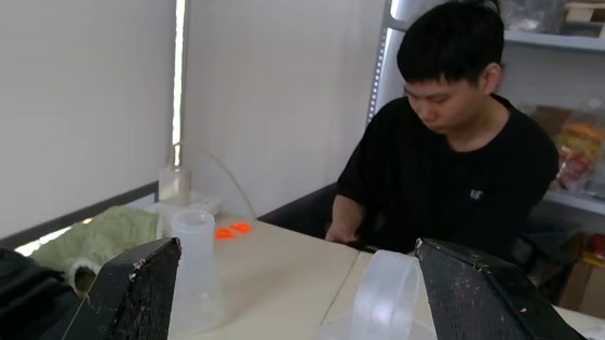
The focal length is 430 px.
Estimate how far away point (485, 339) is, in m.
0.074
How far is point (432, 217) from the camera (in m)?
0.996
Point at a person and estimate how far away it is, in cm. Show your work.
Pixel: (455, 162)
Endpoints: (384, 105), (551, 182)
Apparent span = √((551 − 384)² + (182 − 105)²) = 184 px
True span ≈ 39.7 cm
Distance from the camera = focal length × true span / apparent span = 430 × 39.7 / 184 = 92.8 cm
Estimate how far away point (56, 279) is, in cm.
43.2
